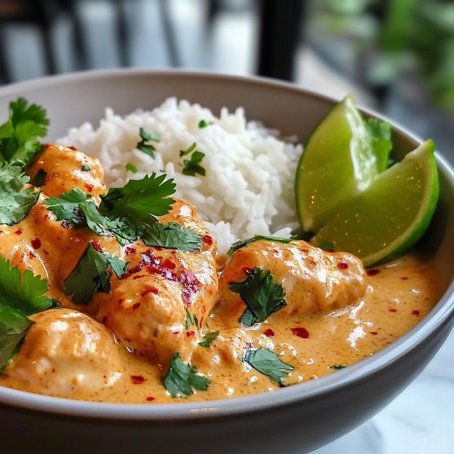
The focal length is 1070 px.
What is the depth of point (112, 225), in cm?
33.1
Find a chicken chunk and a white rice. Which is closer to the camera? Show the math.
Chicken chunk: at (296, 275), depth ≈ 32.8 cm
White rice: at (227, 165), depth ≈ 40.0 cm
Depths: 32.8 < 40.0
Answer: chicken chunk
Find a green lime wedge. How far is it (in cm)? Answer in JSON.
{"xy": [336, 164], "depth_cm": 38.5}
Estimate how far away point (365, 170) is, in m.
0.384
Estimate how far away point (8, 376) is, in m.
0.287
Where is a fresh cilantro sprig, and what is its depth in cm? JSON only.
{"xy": [3, 309], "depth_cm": 29.3}
